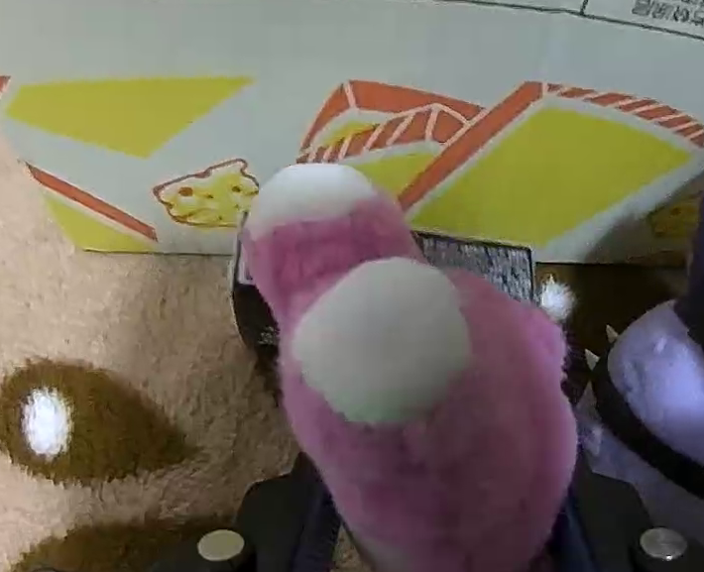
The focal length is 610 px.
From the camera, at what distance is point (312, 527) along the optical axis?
8.7 cm

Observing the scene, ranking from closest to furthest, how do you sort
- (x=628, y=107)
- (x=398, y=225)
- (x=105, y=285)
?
(x=398, y=225) < (x=628, y=107) < (x=105, y=285)

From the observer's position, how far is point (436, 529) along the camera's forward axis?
0.076 meters

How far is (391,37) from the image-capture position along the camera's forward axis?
0.335ft

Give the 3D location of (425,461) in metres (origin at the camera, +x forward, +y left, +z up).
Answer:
(0.071, -0.008, -0.021)

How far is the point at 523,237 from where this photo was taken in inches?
6.32

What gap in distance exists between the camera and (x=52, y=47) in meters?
0.103

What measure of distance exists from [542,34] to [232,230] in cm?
9.4

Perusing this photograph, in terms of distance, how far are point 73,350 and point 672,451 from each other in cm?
15.4

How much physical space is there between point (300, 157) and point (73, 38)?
0.185 feet

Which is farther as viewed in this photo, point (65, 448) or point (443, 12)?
point (65, 448)

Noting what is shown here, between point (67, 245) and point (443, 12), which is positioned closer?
point (443, 12)

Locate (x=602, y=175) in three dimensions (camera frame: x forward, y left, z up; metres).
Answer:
(0.135, -0.059, 0.026)

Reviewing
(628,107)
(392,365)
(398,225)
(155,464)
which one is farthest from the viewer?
(155,464)

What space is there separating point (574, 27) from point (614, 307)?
0.101m

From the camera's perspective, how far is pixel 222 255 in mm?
174

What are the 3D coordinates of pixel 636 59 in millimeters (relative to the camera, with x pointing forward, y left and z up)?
(102, -53, 43)

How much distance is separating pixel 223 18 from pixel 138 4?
0.052ft

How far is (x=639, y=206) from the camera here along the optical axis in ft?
0.476

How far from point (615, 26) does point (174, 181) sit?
0.103 metres

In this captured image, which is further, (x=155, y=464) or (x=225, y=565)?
(x=155, y=464)

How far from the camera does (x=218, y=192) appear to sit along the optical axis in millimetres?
145

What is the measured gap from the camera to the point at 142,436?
0.503 feet
